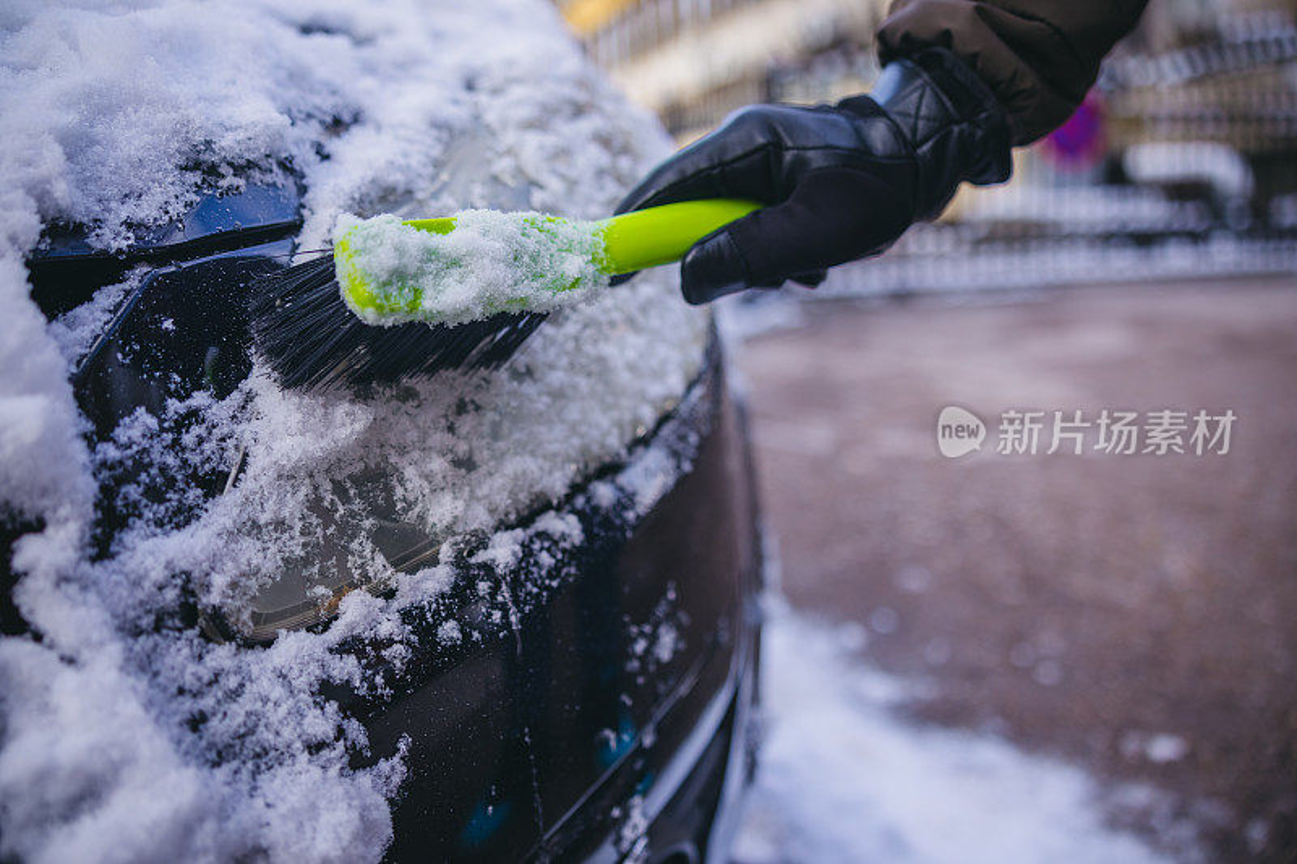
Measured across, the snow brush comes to 8.3 cm.
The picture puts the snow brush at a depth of 51.9 cm.
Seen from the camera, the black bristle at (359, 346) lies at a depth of 52.5 cm.
